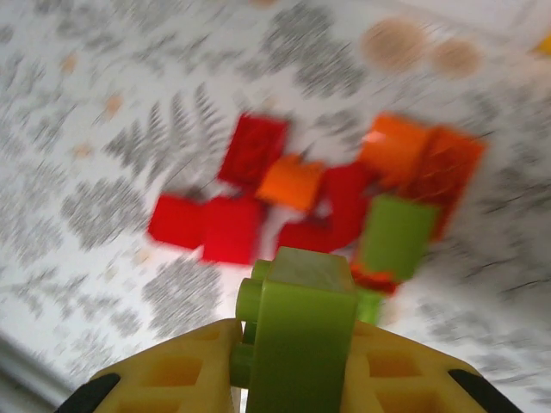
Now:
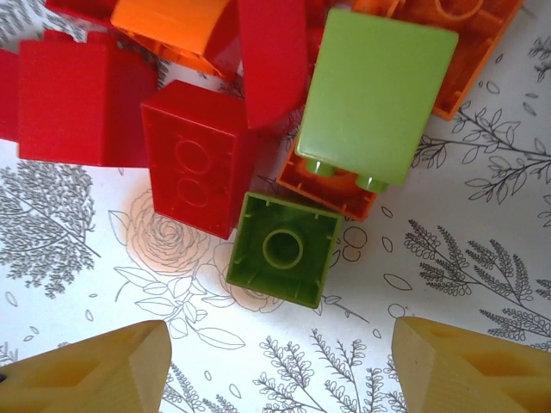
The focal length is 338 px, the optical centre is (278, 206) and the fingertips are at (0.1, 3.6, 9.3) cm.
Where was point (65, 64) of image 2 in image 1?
[228, 213]
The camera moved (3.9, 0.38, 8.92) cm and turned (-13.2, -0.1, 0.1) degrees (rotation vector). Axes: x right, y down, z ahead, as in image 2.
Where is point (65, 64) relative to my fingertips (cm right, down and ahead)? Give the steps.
Match in image 1: (228, 213)
Lens distortion: small
Corrected for the turn = (228, 213) rotated by (13.2, 0.1, -0.1) degrees = (227, 134)
Disparity in x = 227 - 65 = 162 px
Pixels from centre = 227 - 278 = -51 px
Depth = (focal length * move right - pixels from centre * move ahead) / disparity = (338 * 3.9 - (-51) * 8.92) / 162 = (1318.2 - (-454.92)) / 162 = 1773.12 / 162 = 10.9 cm
Right of the camera ~ -7.0 cm
Down from the camera ~ -4.7 cm
From the fingertips = (right, down, depth) - fingertips = (-7.0, -4.7, 10.9) - (0.1, 3.6, 9.3) = (-7.1, -8.3, 1.6) cm
Would closing now pinch that exact spot? no
